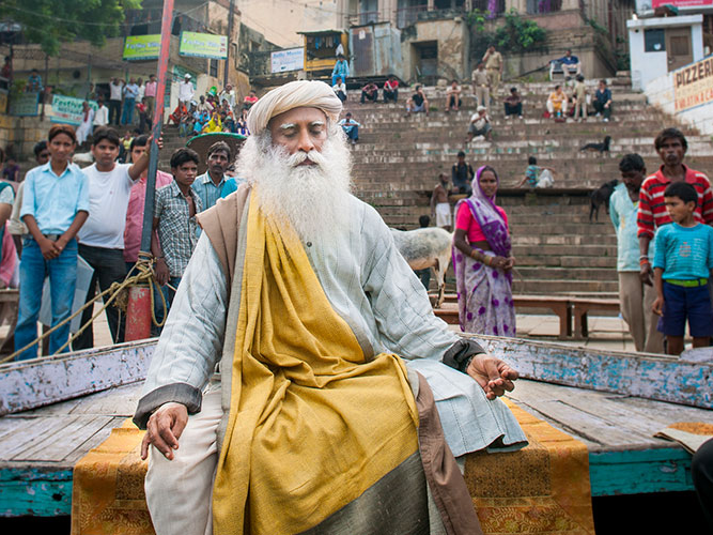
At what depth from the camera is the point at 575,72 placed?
24.3 meters

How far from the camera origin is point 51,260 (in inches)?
175

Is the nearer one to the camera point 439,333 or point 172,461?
point 172,461

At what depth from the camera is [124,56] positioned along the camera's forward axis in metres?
27.7

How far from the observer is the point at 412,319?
7.18ft

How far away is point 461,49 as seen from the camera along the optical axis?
30259 millimetres

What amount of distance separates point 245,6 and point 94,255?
58.2ft

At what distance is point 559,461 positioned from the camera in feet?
6.01

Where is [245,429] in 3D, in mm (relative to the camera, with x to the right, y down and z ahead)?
(-288, 420, 1619)

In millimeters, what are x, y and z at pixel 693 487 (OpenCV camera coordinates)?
(1067, 696, 2016)

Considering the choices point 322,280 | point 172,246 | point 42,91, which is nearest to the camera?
point 322,280

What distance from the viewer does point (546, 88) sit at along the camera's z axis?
22.2 meters

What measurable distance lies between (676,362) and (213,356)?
6.58ft

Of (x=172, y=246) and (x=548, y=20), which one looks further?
(x=548, y=20)

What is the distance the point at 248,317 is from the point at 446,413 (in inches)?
25.3

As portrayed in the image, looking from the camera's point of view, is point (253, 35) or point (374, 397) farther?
point (253, 35)

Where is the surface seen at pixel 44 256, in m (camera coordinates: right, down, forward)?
(-2.20, -0.08, 4.36)

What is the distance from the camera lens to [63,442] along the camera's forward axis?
6.93 feet

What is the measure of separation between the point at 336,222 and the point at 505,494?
40.6 inches

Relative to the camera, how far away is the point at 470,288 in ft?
16.7

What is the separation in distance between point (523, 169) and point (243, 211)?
14.3 meters

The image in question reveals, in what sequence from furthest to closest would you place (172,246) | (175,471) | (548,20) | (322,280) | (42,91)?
1. (548,20)
2. (42,91)
3. (172,246)
4. (322,280)
5. (175,471)

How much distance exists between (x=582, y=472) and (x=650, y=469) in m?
0.30
